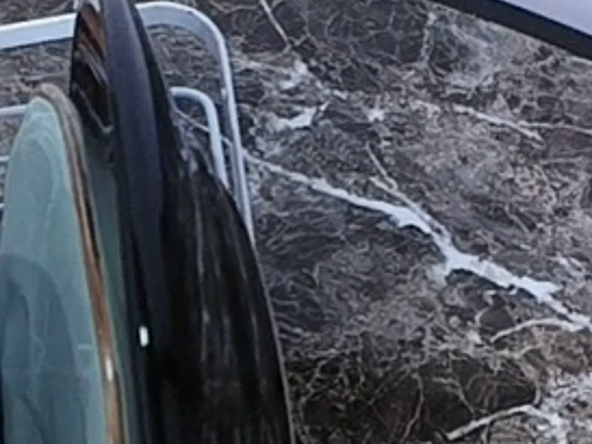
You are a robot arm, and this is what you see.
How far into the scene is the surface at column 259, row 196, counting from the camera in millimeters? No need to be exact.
332
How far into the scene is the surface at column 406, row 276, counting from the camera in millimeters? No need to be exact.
326
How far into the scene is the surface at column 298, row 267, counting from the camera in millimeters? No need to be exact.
321
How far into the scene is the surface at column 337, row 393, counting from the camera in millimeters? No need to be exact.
302
